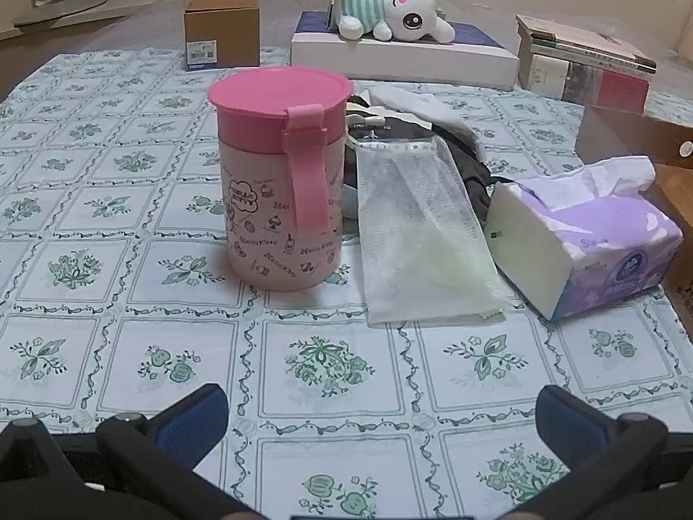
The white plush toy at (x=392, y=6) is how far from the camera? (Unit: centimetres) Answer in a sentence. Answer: The camera is separated from the white plush toy at (x=392, y=6) by 62.0 cm.
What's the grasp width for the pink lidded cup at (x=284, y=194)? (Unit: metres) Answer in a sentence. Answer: For the pink lidded cup at (x=284, y=194), the width is 0.078 m.
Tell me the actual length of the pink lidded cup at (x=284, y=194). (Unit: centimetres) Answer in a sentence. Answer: The maximum extent of the pink lidded cup at (x=284, y=194) is roughly 15.2 cm.
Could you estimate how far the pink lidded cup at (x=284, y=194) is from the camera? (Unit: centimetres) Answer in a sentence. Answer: The camera is separated from the pink lidded cup at (x=284, y=194) by 27.8 cm.
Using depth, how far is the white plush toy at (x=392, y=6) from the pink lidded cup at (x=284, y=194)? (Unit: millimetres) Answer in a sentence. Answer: Going straight from the white plush toy at (x=392, y=6) to the pink lidded cup at (x=284, y=194) covers 489 mm.
